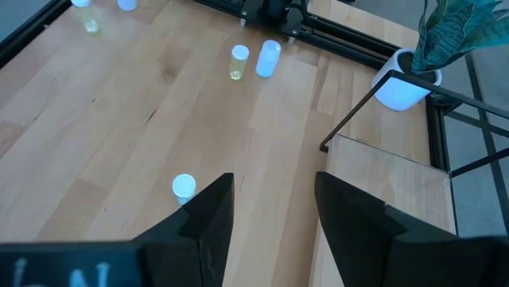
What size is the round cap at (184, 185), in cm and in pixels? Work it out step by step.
True size ≈ 2.6 cm
Opposite edges: (172, 185), (196, 185)
Apparent size = 196 - 172 = 24 px
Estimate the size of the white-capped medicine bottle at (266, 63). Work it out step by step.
True size ≈ 6.8 cm
Opposite edges: (262, 77), (274, 40)
Apparent size = √((274 - 262)² + (77 - 40)²) = 39 px
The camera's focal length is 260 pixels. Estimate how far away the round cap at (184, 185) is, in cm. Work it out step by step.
Distance from the camera = focal length × true size / apparent size = 260 × 2.6 / 24 = 28.2 cm
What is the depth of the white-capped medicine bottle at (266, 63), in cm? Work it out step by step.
Distance from the camera = focal length × true size / apparent size = 260 × 6.8 / 39 = 45.3 cm
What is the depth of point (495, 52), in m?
2.511
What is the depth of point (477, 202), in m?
1.522
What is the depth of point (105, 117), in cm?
38.1
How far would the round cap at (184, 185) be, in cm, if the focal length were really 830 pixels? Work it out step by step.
Distance from the camera = focal length × true size / apparent size = 830 × 2.6 / 24 = 89.9 cm
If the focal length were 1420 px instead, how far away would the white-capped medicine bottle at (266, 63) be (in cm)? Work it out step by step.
Distance from the camera = focal length × true size / apparent size = 1420 × 6.8 / 39 = 247.6 cm
